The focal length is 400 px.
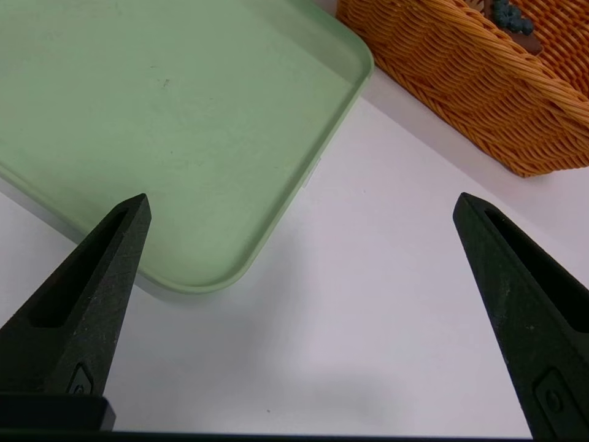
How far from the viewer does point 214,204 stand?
0.227 m

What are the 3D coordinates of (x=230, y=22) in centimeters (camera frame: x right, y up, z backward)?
(-4.9, 15.1, -30.0)

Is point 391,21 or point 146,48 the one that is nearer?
point 146,48

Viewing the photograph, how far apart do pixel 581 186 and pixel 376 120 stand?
23.3 cm

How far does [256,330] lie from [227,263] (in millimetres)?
39

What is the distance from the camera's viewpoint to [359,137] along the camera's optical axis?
0.305 metres

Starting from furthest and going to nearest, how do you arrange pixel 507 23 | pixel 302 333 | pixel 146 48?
pixel 507 23 > pixel 146 48 > pixel 302 333

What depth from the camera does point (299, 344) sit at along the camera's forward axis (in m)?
0.214

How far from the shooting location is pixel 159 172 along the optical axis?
221mm

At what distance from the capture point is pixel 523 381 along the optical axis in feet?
0.280

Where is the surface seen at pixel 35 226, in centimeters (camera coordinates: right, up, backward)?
(-12.6, -0.3, -18.3)

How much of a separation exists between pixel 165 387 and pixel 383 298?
13.7 cm

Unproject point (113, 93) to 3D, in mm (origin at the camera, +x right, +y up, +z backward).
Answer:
(-109, 77, -232)

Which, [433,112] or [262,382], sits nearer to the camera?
[262,382]

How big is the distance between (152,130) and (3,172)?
0.081 meters

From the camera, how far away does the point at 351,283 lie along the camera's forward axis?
0.245 metres

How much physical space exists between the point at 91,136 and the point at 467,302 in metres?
0.259

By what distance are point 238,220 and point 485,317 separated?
0.180m

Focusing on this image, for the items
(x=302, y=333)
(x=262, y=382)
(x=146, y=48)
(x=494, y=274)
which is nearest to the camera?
(x=494, y=274)

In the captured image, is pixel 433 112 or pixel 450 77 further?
pixel 433 112

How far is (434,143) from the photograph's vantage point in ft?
1.112

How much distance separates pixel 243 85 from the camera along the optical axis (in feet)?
0.909

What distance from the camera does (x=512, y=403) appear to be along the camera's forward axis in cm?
25.4
